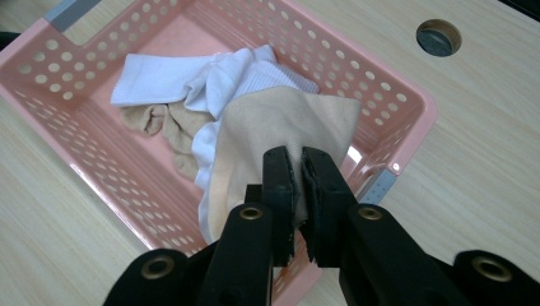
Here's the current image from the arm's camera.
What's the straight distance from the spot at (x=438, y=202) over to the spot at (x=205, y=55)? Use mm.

about 283 mm

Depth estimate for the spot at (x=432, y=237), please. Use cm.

about 25.3 cm

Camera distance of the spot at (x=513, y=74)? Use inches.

about 11.5 in

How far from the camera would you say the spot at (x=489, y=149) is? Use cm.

about 27.2 cm

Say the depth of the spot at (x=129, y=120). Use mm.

about 281 mm

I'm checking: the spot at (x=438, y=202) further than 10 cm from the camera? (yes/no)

yes

